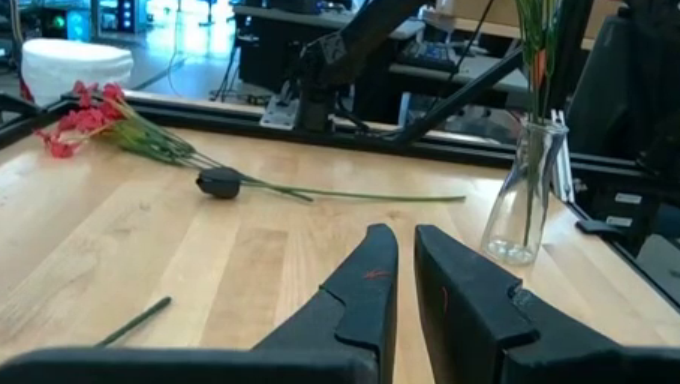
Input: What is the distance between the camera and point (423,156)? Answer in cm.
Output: 77.6 centimetres
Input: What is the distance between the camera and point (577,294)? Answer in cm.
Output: 46.5 centimetres
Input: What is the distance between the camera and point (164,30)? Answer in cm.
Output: 439.8 centimetres
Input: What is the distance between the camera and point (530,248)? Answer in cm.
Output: 50.3 centimetres
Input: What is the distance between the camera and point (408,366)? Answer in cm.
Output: 35.0 centimetres
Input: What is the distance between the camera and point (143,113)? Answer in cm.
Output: 76.1 centimetres
